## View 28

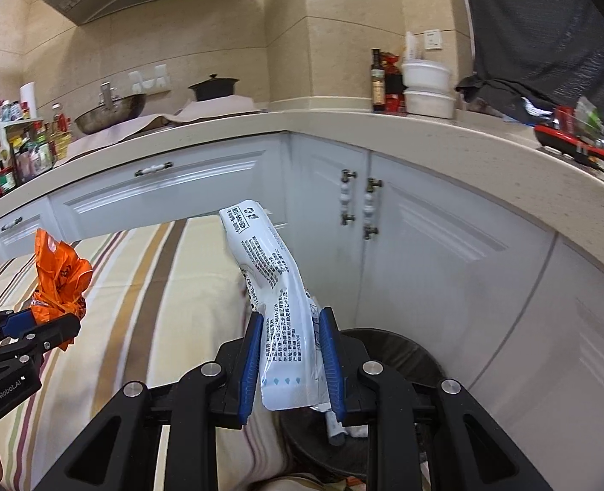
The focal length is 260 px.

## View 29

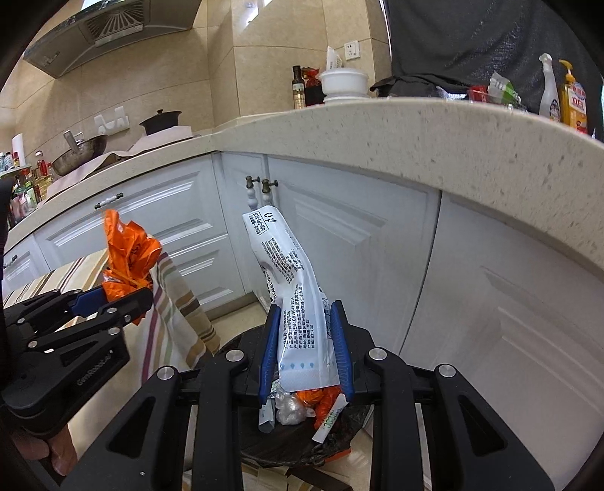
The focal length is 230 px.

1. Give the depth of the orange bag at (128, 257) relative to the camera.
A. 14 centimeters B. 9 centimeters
A
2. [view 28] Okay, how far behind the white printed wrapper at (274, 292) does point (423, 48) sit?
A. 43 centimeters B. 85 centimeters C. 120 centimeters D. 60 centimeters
D
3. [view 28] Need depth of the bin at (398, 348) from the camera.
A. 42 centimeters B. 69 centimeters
A
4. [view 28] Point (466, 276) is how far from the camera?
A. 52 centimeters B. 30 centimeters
B
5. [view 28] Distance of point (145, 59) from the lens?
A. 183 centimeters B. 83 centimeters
B
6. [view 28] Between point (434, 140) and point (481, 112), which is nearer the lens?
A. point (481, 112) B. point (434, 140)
B
